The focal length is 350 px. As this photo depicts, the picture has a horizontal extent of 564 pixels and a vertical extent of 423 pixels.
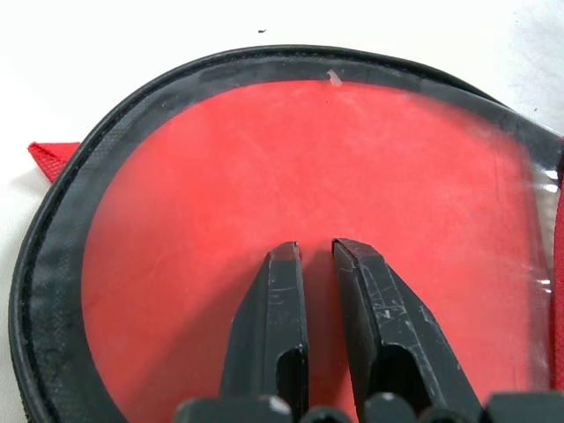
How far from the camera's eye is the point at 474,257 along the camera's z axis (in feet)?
0.362

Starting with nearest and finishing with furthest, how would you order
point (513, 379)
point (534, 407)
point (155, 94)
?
point (534, 407) → point (513, 379) → point (155, 94)

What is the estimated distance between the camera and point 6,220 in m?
0.118

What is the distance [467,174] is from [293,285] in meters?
0.088

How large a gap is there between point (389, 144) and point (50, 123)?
13.1 centimetres

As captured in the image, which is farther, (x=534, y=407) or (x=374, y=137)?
(x=374, y=137)

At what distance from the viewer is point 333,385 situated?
0.282 feet

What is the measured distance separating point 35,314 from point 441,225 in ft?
0.401

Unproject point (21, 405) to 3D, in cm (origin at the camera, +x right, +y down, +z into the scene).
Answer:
(-7.2, 5.3, 9.4)

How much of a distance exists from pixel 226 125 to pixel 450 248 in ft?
0.287

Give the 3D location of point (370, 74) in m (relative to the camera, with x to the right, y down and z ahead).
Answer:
(0.037, -0.058, 0.144)

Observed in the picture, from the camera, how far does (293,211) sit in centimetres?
11.3

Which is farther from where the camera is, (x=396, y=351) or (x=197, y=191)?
(x=197, y=191)

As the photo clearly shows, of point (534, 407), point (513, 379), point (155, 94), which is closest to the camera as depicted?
point (534, 407)

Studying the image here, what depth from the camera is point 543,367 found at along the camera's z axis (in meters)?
0.094

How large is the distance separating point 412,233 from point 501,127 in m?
0.064

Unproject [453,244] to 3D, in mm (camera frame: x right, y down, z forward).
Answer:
(56, 10, 112)

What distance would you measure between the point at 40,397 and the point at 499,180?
15.3 centimetres

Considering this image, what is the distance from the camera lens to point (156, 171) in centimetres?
11.4

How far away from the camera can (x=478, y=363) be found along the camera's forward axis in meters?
0.094

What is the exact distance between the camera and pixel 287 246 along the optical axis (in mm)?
100

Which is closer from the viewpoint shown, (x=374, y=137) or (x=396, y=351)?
(x=396, y=351)

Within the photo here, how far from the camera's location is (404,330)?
0.063 m
